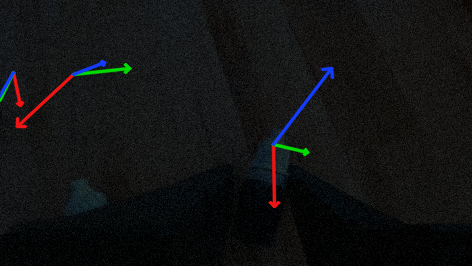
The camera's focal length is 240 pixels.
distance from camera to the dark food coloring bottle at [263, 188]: 78 mm.
